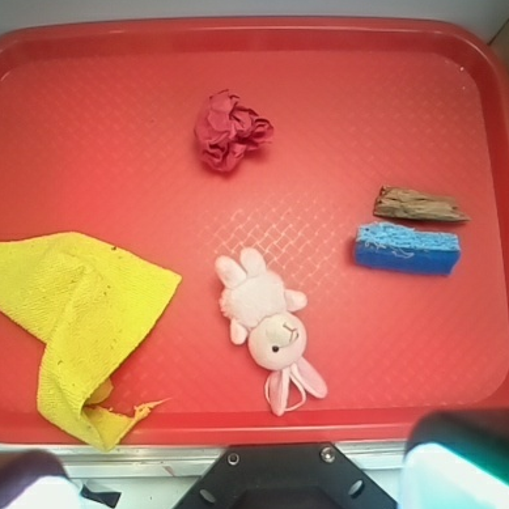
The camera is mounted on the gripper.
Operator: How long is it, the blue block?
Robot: ~7.7 cm
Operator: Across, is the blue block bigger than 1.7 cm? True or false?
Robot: true
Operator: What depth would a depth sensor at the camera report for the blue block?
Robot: ~30.8 cm
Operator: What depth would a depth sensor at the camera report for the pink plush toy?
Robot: ~29.9 cm
